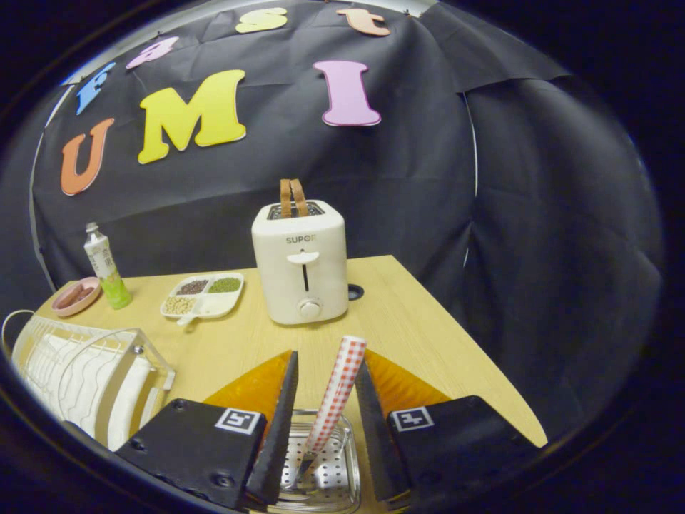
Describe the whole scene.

A two-fingered gripper reaches over a table with kitchen items on it, including an appliance with bread in it, a bottle, a divided dish of beans or grains and a dish rack. Between its fingers is a checked handle above a small holder with holes. Dark cloth hangs behind the table, with large colorful letters on it.

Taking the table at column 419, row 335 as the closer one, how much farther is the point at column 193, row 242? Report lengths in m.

0.243 m

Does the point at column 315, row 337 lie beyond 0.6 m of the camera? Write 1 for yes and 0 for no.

0

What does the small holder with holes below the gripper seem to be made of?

Shiny metal

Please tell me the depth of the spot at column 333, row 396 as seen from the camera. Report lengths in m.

0.102 m

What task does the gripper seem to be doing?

Handling a utensil at a metal basket

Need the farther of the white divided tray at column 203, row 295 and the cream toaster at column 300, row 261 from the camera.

the white divided tray

